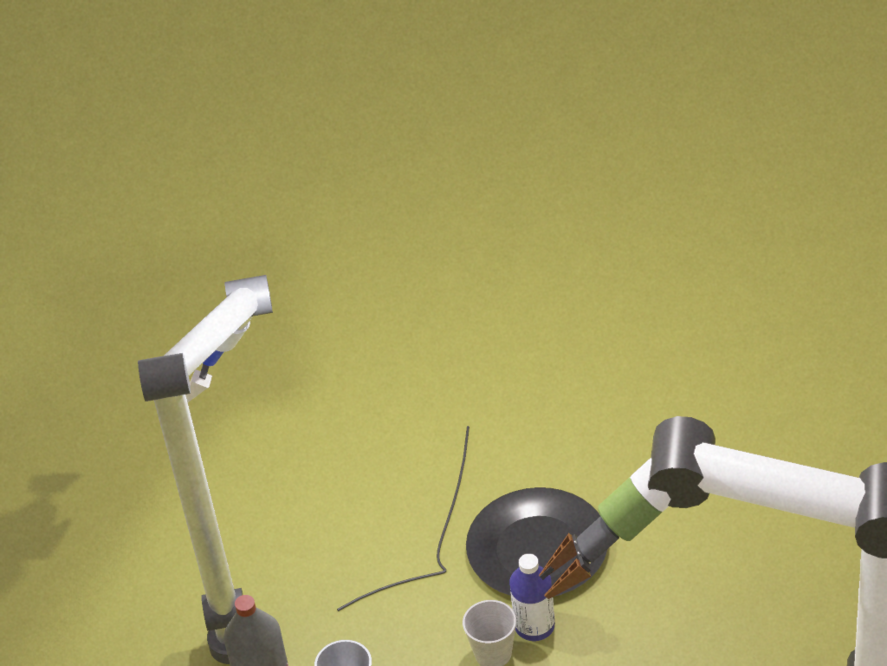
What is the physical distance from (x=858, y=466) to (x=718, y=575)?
0.337 metres

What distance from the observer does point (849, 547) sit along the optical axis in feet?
13.492

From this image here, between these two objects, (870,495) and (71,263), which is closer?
(870,495)

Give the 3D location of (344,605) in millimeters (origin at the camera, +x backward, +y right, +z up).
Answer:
(-4114, -165, -452)

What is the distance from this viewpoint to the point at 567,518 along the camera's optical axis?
4.199 metres

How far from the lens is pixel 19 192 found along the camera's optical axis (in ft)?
16.104

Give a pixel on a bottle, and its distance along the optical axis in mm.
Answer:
(532,600), 3958 mm

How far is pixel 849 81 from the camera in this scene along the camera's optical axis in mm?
4921

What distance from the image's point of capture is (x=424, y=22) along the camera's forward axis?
5.167 m

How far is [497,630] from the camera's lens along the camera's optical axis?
13.214 feet

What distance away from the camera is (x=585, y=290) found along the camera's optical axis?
180.34 inches

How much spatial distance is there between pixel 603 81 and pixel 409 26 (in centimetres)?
45.0

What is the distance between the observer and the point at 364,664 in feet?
13.039

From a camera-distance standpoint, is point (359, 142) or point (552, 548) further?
point (359, 142)

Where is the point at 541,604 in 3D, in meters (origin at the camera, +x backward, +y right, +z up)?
(-3.973, 0.158, -0.436)

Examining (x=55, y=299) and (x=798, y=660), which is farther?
(x=55, y=299)

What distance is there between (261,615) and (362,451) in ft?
2.096

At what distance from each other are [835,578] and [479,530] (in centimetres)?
59.9

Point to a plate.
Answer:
(527, 532)
